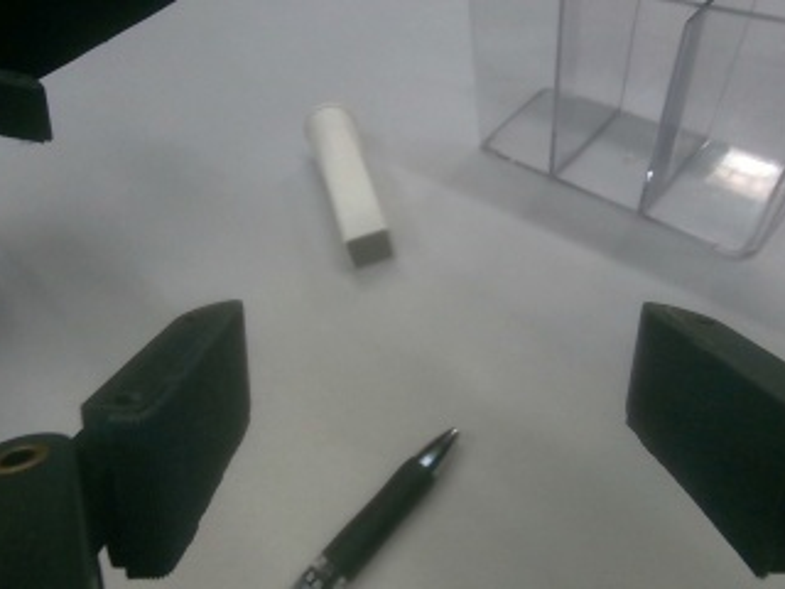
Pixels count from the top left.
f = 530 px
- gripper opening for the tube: 19 mm
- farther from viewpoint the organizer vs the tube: the tube
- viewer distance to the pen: 156 mm
